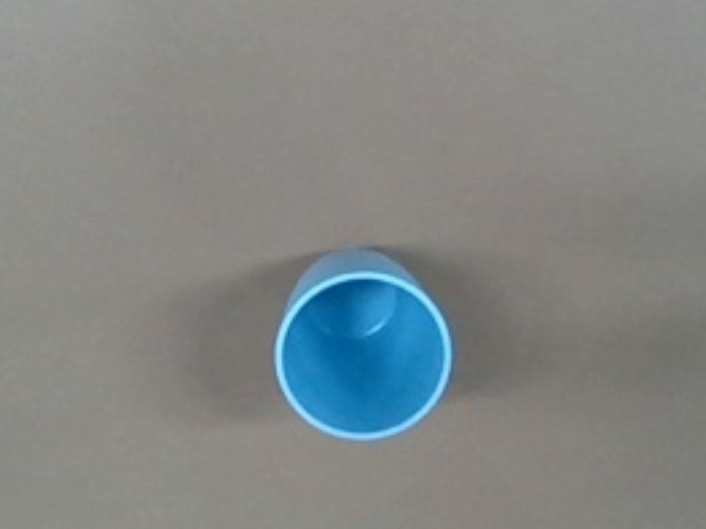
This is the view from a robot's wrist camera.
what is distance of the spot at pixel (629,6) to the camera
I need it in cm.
~53.5 cm
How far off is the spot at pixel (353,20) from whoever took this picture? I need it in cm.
~53.0 cm
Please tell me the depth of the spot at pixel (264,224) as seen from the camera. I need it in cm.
~55.3 cm
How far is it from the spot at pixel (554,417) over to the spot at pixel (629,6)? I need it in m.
~0.226 m
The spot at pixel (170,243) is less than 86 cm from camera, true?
yes
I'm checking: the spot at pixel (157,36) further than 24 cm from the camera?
yes
